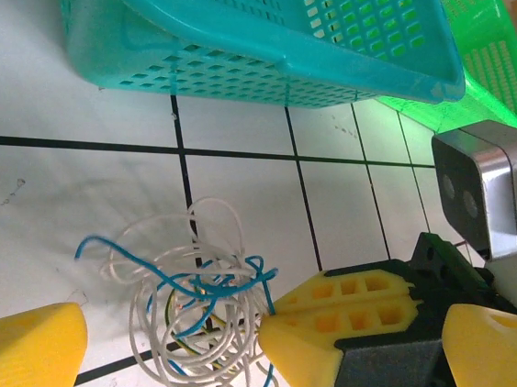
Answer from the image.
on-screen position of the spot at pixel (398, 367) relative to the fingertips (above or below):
below
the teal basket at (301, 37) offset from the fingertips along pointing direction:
6.2 cm
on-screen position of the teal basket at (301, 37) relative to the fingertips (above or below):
above
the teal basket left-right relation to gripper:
right
